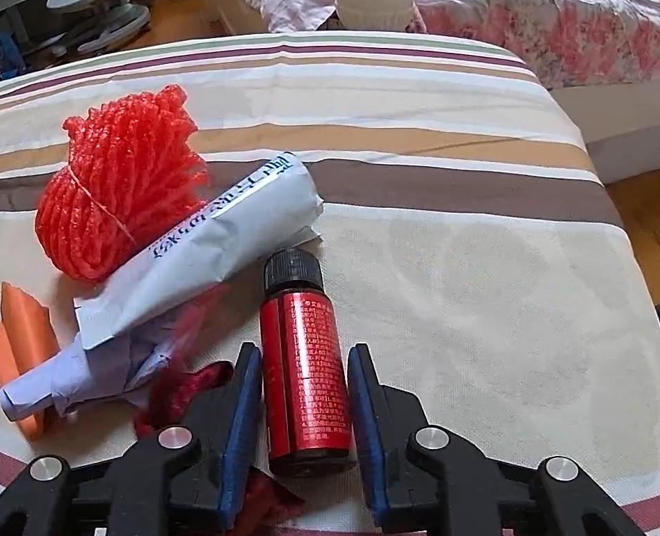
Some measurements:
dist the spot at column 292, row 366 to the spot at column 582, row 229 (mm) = 143
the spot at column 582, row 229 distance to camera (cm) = 16.9
